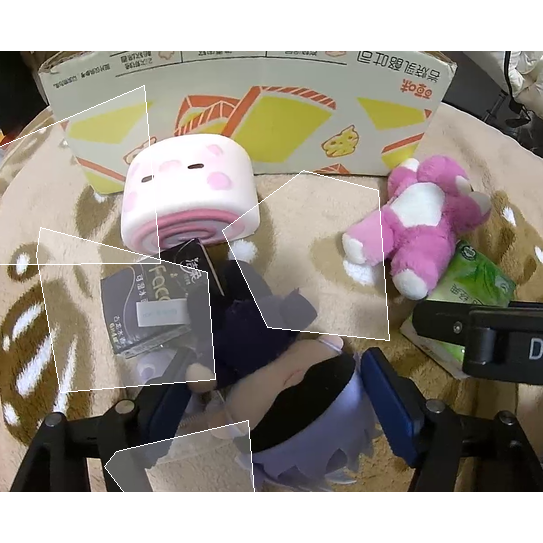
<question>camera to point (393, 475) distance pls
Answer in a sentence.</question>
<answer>The depth of point (393, 475) is 116 millimeters.</answer>
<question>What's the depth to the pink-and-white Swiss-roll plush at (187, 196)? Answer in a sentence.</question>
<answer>Measured from the camera, the pink-and-white Swiss-roll plush at (187, 196) is 118 millimeters away.</answer>
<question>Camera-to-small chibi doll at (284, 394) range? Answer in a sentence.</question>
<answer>The image puts the small chibi doll at (284, 394) at a depth of 96 millimeters.</answer>
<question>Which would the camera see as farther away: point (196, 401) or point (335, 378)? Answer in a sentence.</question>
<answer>Seen from the camera, of point (196, 401) and point (335, 378) the further one is point (196, 401).</answer>
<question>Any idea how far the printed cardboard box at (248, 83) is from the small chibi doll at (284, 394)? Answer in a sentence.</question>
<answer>The Euclidean distance from the printed cardboard box at (248, 83) to the small chibi doll at (284, 394) measures 148 millimeters.</answer>
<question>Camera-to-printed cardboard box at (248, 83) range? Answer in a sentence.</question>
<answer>The printed cardboard box at (248, 83) lies at roughly 116 millimeters from the camera.</answer>
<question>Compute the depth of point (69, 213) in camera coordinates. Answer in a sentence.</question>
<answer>The camera sees point (69, 213) at a depth of 163 millimeters.</answer>
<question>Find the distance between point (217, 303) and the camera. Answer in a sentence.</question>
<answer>Relative to the camera, point (217, 303) sits at a depth of 109 millimeters.</answer>
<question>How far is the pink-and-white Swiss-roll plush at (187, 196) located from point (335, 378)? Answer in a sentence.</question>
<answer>The actual distance between the pink-and-white Swiss-roll plush at (187, 196) and point (335, 378) is close to 102 millimeters.</answer>
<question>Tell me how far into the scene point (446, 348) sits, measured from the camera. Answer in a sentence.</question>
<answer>The z-distance from the camera to point (446, 348) is 124 millimeters.</answer>
